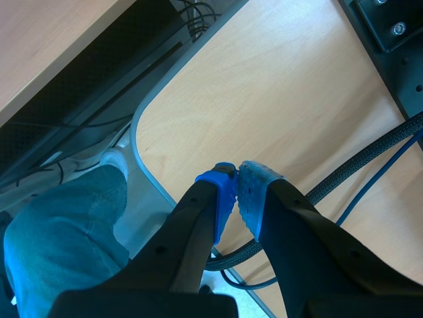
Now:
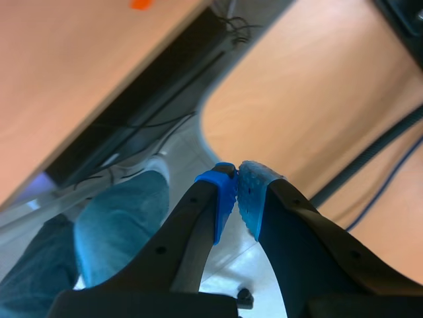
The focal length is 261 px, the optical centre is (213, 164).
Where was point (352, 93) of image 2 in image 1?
[315, 112]
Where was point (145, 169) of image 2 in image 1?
[100, 163]
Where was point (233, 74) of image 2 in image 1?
[176, 81]
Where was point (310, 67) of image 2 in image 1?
[268, 79]
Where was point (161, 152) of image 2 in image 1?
[119, 144]
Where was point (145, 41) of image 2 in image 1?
[65, 30]
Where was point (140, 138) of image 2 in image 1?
[88, 133]
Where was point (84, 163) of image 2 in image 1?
[11, 166]
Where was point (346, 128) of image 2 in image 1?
[305, 152]
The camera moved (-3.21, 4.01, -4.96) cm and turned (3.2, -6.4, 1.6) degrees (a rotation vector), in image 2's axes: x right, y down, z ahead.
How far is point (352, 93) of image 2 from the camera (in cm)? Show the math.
In image 1: (315, 112)
Lens distortion: small
Without the rotation = (315, 112) rotated by (-3.2, 6.4, -1.6) degrees = (348, 121)
Disparity in y = 121 - 93 = 28 px
Pixels from centre = 121 - 164 = -43 px
Depth = (focal length * move down - pixels from centre * move ahead) / disparity = (261 * 4.01 - (-43) * (-4.96)) / 28 = (1046.61 - 213.28) / 28 = 833.33 / 28 = 29.8 cm
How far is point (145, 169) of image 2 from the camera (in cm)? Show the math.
In image 1: (100, 163)
Lens distortion: small
Without the rotation = (100, 163) rotated by (-3.2, 6.4, -1.6) degrees = (133, 180)
Disparity in x = 133 - 145 = -12 px
Pixels from centre = 133 - 213 = -80 px
Depth = (focal length * move right - pixels from centre * move ahead) / disparity = (261 * (-3.21) - (-80) * (-4.96)) / (-12) = (-837.81 - 396.8) / (-12) = -1234.61 / (-12) = 102.9 cm
